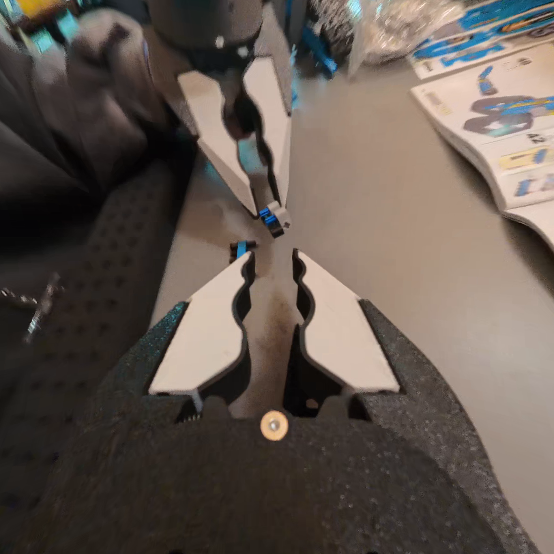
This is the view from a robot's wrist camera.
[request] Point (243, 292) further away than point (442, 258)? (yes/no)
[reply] No.
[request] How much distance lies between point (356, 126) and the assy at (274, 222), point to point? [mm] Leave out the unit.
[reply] 183
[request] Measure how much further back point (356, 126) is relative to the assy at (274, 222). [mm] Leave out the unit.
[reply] 95
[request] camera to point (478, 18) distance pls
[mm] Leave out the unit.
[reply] 287
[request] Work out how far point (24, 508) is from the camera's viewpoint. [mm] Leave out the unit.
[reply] 140
